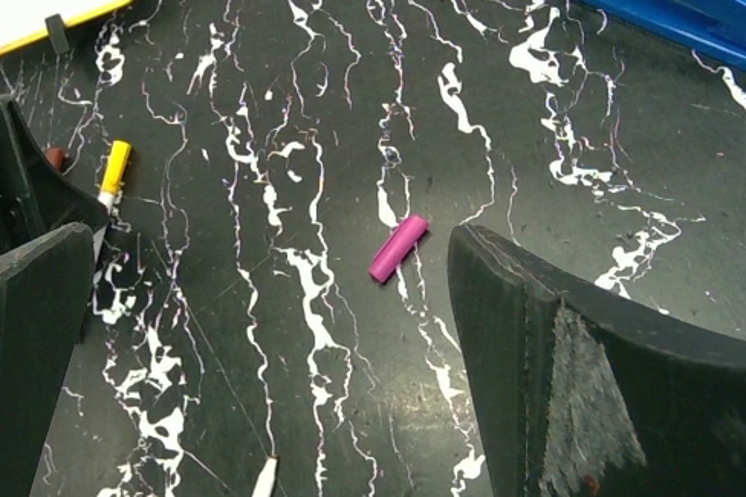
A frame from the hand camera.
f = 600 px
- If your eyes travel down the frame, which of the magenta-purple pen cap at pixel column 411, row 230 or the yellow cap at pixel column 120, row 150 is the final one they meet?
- The magenta-purple pen cap
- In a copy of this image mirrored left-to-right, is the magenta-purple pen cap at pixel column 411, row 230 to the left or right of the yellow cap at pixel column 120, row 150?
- Left
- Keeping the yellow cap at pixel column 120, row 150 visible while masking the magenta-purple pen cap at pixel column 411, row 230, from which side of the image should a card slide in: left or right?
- Right
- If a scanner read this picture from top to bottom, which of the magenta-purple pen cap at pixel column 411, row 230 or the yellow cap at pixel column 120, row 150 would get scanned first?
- The yellow cap
